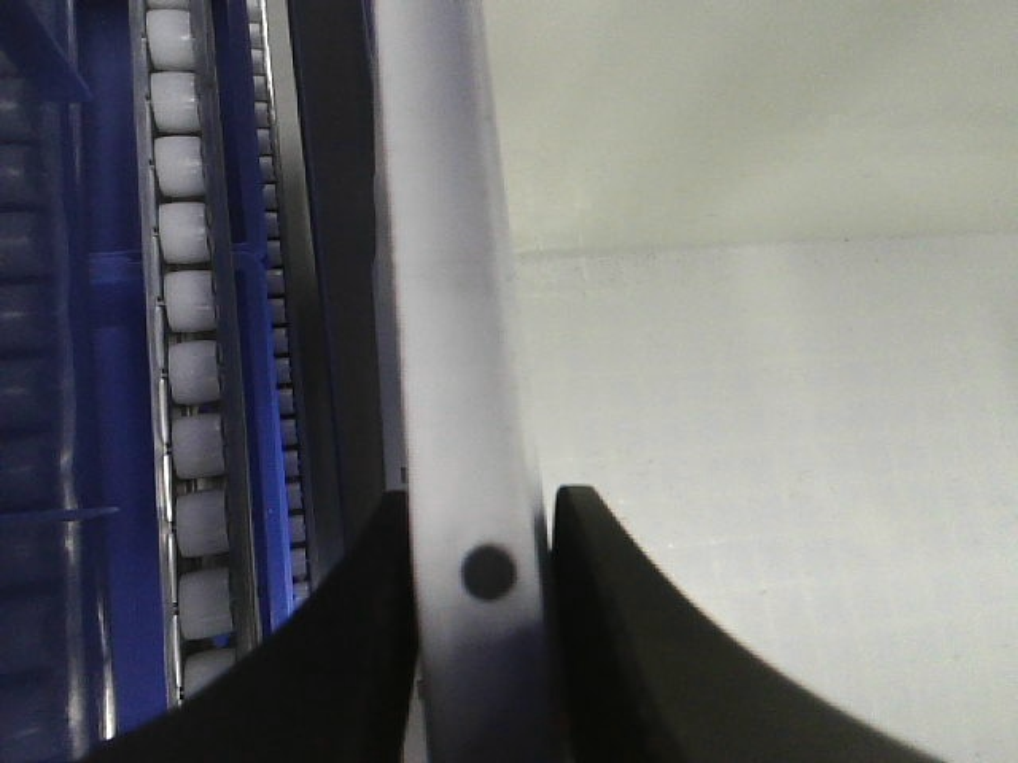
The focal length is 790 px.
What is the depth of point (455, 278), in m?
0.10
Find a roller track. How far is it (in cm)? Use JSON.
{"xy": [191, 366], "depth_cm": 37.8}
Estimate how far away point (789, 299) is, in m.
0.34
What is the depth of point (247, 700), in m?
0.07
